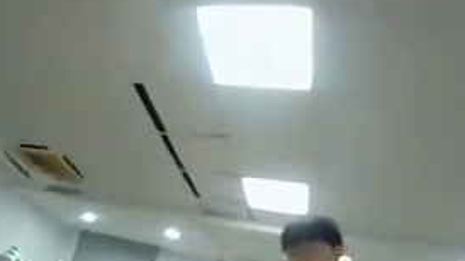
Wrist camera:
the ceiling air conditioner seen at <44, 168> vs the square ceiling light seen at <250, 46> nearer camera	The square ceiling light
